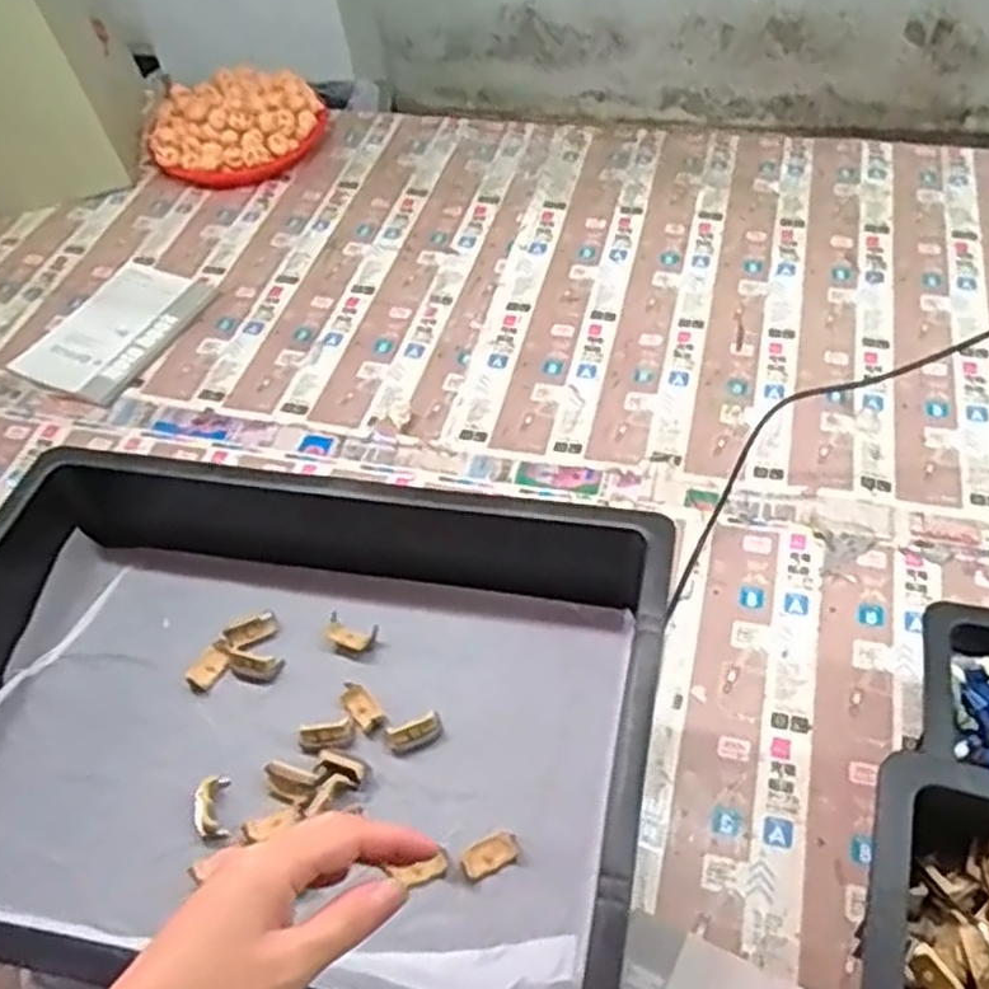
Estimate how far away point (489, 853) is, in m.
0.518
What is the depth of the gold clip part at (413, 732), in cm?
56.9
